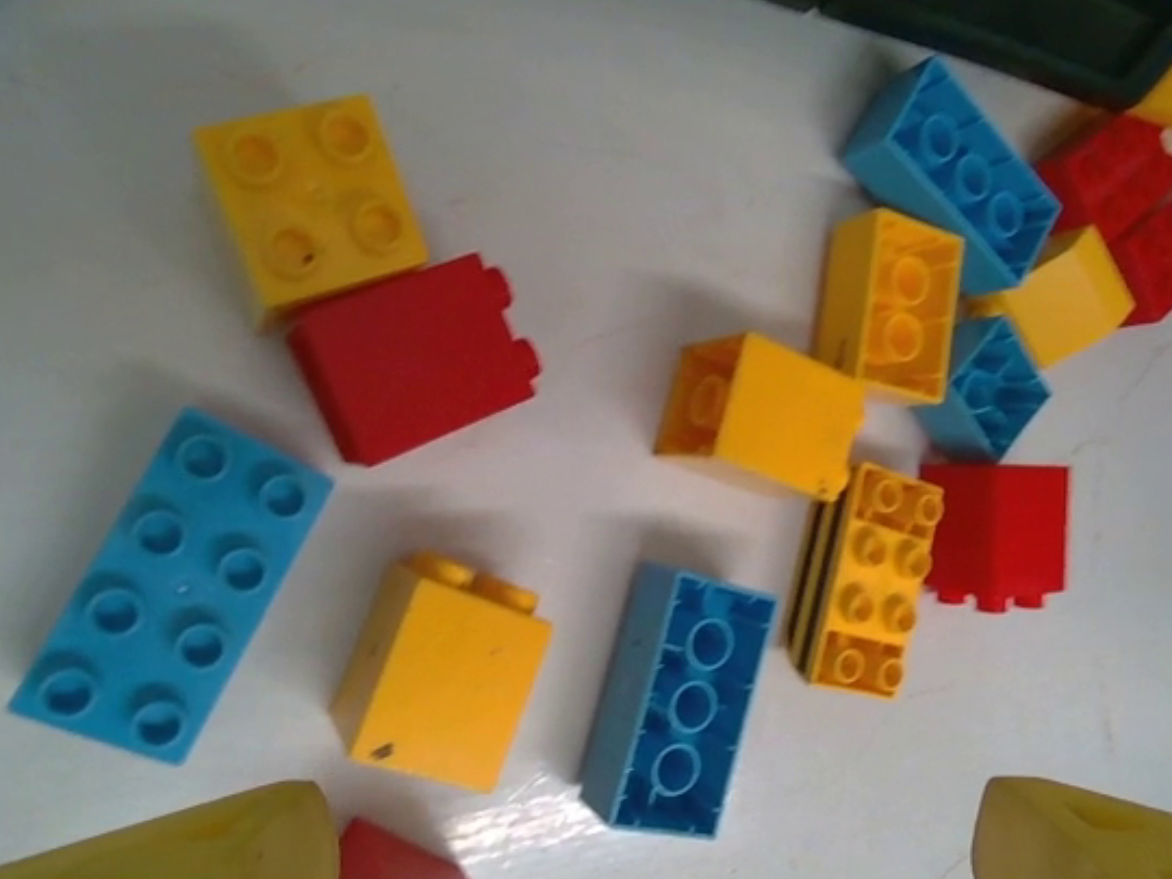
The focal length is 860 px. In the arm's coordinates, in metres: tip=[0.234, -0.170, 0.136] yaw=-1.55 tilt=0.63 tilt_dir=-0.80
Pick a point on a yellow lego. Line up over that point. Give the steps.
Yellow lego: at (443, 669)
Spot straight below the gripper: (441, 667)
Error right in the picture ≈ 0.000 m
Error up in the picture ≈ -0.001 m
Picture right, in the arm's axes = (cos(yaw), sin(yaw)) = (cos(-1.55), sin(-1.55)) = (0.021, -1.000)
Picture up, in the arm's axes = (-sin(yaw), cos(yaw)) = (1.000, 0.021)
Move = error right · picture right + error up · picture up = 0.000 · (0.021, -1.000) + (-0.001) · (1.000, 0.021) = (-0.001, 0.000) m
Goal = tip + move = (0.234, -0.170) + (-0.001, 0.000) = (0.233, -0.170) m
Distance to move = √((-0.001)² + 0.000²) = 0.001 m
Lined up to begin with (within 0.02 m)? 0.001 < 0.02, so yes
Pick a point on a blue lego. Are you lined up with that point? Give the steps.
Blue lego: at (133, 665)
Spot straight below the gripper: (441, 667)
Error right in the picture ≈ -0.056 m
Error up in the picture ≈ 0.004 m
Picture right, in the arm's axes = (cos(yaw), sin(yaw)) = (cos(-1.55), sin(-1.55)) = (0.021, -1.000)
Picture up, in the arm's axes = (-sin(yaw), cos(yaw)) = (1.000, 0.021)
Move = error right · picture right + error up · picture up = -0.056 · (0.021, -1.000) + 0.004 · (1.000, 0.021) = (0.003, 0.056) m
Goal = tip + move = (0.234, -0.170) + (0.003, 0.056) = (0.237, -0.114) m
Distance to move = √(0.003² + 0.056²) = 0.056 m
Lined up (within 0.02 m)? 0.056 ≥ 0.02, so no
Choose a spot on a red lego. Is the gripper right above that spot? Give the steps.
Red lego: at (409, 357)
Spot straight below the gripper: (441, 667)
Error right in the picture ≈ -0.006 m
Error up in the picture ≈ 0.062 m
Picture right, in the arm's axes = (cos(yaw), sin(yaw)) = (cos(-1.55), sin(-1.55)) = (0.021, -1.000)
Picture up, in the arm's axes = (-sin(yaw), cos(yaw)) = (1.000, 0.021)
Move = error right · picture right + error up · picture up = -0.006 · (0.021, -1.000) + 0.062 · (1.000, 0.021) = (0.062, 0.007) m
Goal = tip + move = (0.234, -0.170) + (0.062, 0.007) = (0.296, -0.163) m
Distance to move = √(0.062² + 0.007²) = 0.062 m
Lined up (within 0.02 m)? 0.062 ≥ 0.02, so no
